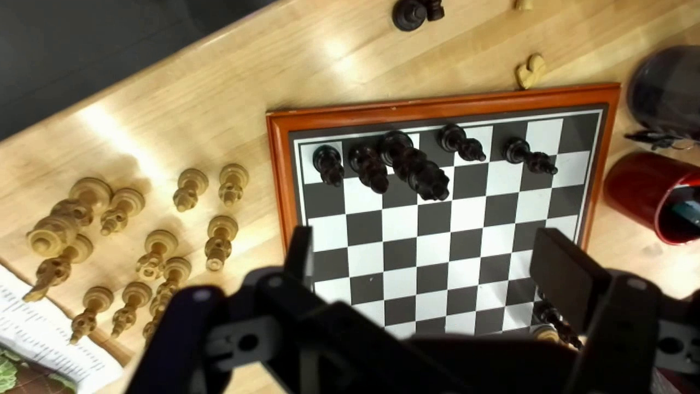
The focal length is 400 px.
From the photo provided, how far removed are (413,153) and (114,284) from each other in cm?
34.2

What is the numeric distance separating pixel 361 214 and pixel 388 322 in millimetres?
149

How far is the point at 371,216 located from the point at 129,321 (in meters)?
0.260

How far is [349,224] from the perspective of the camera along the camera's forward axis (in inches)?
16.74

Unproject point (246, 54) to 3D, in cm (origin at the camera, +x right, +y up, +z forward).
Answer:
(-9.5, 13.1, 36.8)

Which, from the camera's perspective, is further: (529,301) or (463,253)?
(529,301)

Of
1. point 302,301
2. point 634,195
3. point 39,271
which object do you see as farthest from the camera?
point 634,195

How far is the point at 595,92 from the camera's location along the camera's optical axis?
1.401ft

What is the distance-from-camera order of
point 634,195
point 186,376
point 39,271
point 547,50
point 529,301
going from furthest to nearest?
point 529,301, point 634,195, point 547,50, point 39,271, point 186,376

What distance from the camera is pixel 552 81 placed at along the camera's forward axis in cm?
42.9

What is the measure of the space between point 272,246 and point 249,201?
58mm

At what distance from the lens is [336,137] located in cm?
39.1

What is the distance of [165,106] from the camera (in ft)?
1.222

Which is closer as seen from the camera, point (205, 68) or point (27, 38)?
point (205, 68)

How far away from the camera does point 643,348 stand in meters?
0.083

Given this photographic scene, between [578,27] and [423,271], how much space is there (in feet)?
1.001

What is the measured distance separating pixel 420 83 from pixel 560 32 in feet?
0.505

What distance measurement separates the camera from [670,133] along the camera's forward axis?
0.426 meters

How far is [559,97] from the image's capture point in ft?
1.383

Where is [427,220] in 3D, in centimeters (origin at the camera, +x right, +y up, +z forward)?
(8.5, -2.5, 43.9)

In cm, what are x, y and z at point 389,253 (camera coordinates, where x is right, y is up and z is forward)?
(4.3, -6.2, 44.6)

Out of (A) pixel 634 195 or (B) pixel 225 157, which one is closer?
(B) pixel 225 157

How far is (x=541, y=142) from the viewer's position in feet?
1.407
